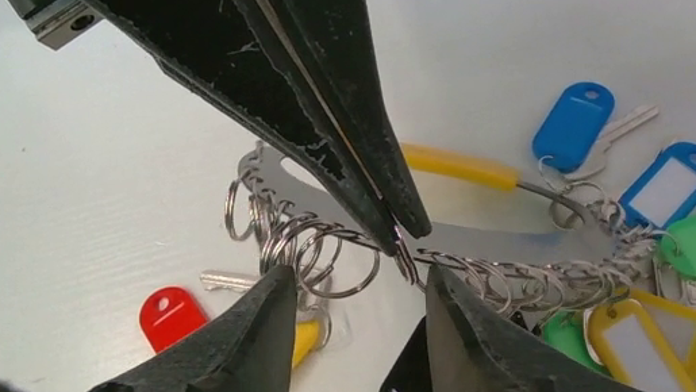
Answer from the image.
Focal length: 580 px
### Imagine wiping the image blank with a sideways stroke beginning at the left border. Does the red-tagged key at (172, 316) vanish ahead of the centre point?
yes

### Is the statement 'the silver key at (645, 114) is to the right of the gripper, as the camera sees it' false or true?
true

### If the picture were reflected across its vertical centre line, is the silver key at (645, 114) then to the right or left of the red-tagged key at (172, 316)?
left

